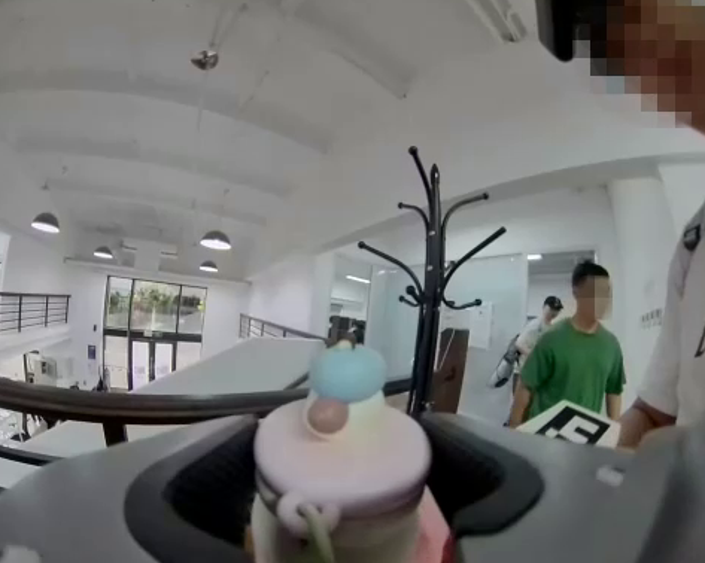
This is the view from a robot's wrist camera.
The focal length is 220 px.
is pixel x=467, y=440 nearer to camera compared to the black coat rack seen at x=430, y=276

Yes.

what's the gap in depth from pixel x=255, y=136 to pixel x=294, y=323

Behind pixel x=255, y=136, at a greater camera distance, sits pixel x=294, y=323, by 3.4 feet.

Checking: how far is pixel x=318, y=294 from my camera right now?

Pixel x=318, y=294 has a depth from the camera of 11.4 feet.

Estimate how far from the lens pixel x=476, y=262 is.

The camera sees pixel x=476, y=262 at a depth of 10.3 feet.

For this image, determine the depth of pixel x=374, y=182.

The distance from the camera to pixel x=374, y=182 is 7.0 feet.

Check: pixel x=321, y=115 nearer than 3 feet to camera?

No.

